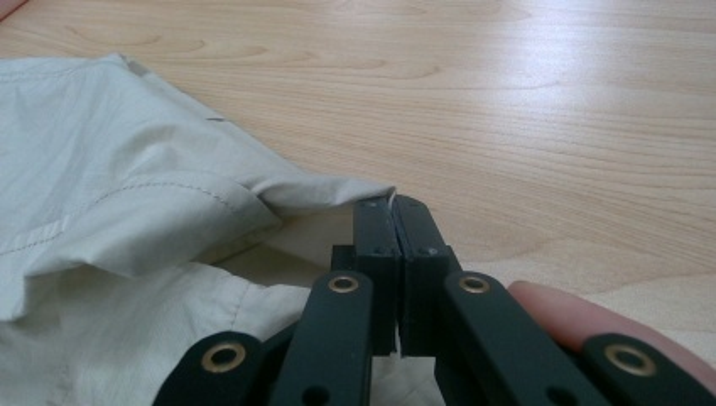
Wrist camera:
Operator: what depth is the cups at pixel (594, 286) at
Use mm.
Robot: I can't tell, because I don't see any cups.
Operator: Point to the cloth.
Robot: (110, 170)
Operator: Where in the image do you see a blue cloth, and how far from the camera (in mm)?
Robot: The camera can't see the blue cloth from here.
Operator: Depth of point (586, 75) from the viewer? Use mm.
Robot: I'd say 199 mm.
